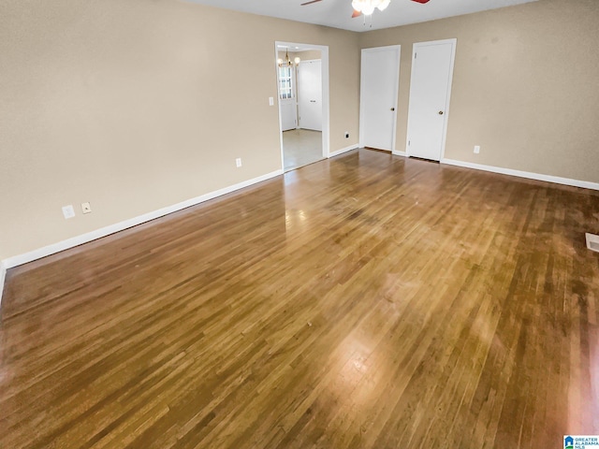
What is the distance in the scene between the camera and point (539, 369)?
1.79 metres

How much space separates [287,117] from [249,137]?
558cm

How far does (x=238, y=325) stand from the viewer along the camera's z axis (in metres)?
2.20

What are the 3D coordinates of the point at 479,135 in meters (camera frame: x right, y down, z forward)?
(3.05, -1.51, 5.27)

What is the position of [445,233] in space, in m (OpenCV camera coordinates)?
(1.57, 0.10, 3.36)

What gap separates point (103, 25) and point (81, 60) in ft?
1.39

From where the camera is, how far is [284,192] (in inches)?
187

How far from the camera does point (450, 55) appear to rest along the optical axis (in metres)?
5.23

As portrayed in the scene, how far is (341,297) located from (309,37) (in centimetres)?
477

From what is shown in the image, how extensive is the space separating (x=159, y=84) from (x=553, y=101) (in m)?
5.35

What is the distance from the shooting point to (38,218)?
312 cm

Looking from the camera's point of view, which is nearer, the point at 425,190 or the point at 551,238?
the point at 551,238

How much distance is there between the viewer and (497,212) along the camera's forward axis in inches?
150

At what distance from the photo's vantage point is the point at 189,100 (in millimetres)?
4008

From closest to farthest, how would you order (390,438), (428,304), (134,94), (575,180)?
1. (390,438)
2. (428,304)
3. (134,94)
4. (575,180)

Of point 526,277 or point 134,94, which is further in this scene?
point 134,94

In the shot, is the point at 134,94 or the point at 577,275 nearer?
the point at 577,275

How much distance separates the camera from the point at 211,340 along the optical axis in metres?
2.08

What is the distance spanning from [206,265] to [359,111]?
5.41 meters

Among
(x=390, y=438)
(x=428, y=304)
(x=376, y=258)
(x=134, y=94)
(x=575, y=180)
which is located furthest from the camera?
(x=575, y=180)

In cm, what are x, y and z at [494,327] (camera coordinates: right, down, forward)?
(131, 70, 209)

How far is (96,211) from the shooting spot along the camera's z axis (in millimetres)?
3520

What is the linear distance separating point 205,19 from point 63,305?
360cm
